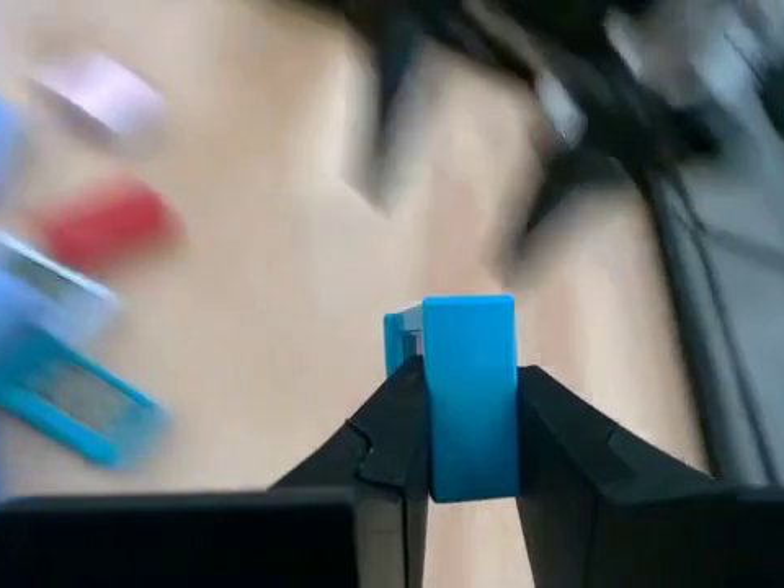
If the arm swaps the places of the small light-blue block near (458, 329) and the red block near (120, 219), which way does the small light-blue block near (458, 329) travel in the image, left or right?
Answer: Left
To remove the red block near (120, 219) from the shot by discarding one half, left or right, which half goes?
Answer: Left
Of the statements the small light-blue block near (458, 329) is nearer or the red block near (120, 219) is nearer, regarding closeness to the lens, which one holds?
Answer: The small light-blue block is nearer
